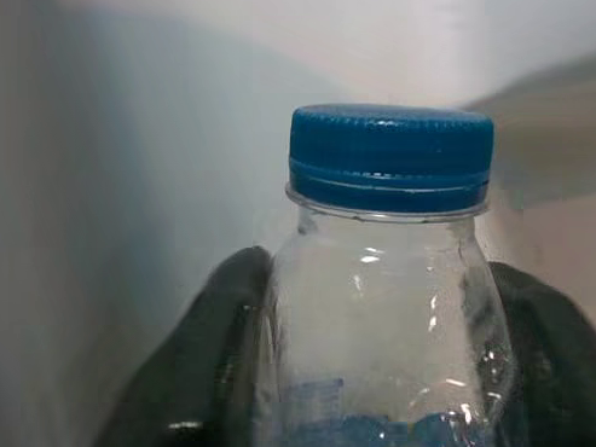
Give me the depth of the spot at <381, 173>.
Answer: 6.8 cm.
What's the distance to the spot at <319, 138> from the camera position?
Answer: 7.2 cm.
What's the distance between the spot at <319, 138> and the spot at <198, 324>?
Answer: 3.3 cm.
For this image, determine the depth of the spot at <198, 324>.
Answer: 7.4 cm.
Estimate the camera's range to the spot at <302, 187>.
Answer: 7.7 cm.
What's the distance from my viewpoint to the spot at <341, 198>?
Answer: 7.3 cm.
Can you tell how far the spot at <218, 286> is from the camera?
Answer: 8.3 cm.
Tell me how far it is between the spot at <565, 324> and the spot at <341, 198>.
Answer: 3.8 cm.
